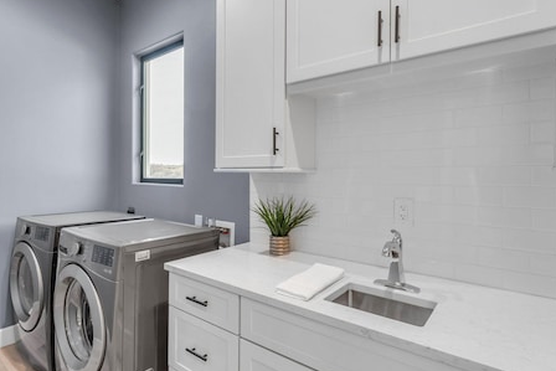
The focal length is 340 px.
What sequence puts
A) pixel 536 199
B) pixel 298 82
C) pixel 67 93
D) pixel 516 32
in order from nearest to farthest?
pixel 516 32, pixel 536 199, pixel 298 82, pixel 67 93

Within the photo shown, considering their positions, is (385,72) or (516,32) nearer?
(516,32)

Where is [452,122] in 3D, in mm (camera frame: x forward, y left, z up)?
(1479, -703, 263)

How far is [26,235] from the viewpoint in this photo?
2228mm

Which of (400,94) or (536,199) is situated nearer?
(536,199)

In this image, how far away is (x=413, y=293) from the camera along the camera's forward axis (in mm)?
1357

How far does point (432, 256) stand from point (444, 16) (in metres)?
0.94

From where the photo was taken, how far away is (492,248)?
142 centimetres

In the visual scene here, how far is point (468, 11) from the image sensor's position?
3.83 feet

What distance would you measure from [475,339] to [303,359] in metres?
0.52

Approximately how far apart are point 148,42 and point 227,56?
139 cm

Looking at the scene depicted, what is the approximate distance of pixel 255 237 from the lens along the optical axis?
207 centimetres

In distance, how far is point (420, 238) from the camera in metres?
1.57

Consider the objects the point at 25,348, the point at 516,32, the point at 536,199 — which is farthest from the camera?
the point at 25,348

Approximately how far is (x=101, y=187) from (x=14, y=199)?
71 centimetres

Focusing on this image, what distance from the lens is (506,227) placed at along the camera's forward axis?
54.9 inches

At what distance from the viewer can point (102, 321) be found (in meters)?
1.58

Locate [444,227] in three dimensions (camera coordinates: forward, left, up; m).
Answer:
(1.52, -0.68, -0.17)

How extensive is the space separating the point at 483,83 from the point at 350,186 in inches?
27.0

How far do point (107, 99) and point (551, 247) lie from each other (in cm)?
321

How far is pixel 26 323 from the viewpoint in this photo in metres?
2.17

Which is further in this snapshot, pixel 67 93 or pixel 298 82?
pixel 67 93

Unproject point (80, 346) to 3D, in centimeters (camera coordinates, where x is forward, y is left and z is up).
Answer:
(183, 111, -89)
